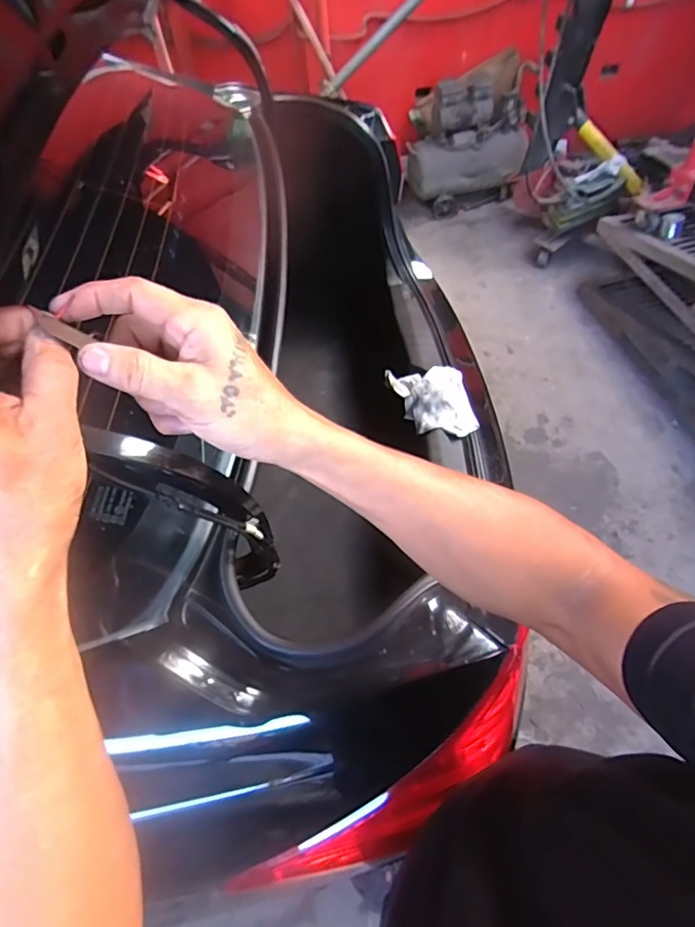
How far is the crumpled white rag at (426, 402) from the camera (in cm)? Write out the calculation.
Endpoints: (386, 371), (478, 429)
Real size ≈ 24.1 cm
Apparent size = √((478 - 386)² + (429 - 371)²) = 109 px
Focal length ≈ 500 px
Distance = focal length · real size / apparent size = 500 · 24.1 / 109 = 110.6 cm
